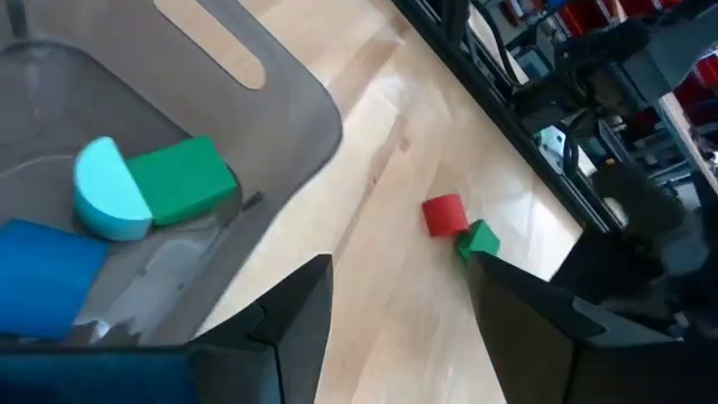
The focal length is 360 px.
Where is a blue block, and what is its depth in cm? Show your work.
Position in the image: (46, 275)
Edge pixels: (42, 336), (55, 229)
Span in the image = √((55 − 42)² + (336 − 229)²) = 108 px
Actual span ≈ 3.5 cm
Depth = focal length × actual span ÷ span in the image = 360 × 3.5 ÷ 108 = 11.7 cm
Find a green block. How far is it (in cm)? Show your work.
Position in the image: (480, 240)
Edge pixels: (461, 258), (494, 232)
Span in the image = √((494 − 461)² + (258 − 232)²) = 42 px
Actual span ≈ 3.8 cm
Depth = focal length × actual span ÷ span in the image = 360 × 3.8 ÷ 42 = 32.6 cm
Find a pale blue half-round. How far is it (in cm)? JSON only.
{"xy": [110, 192], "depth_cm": 13.2}
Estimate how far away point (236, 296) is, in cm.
18.2
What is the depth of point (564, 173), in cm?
47.6
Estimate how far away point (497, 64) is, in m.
0.448
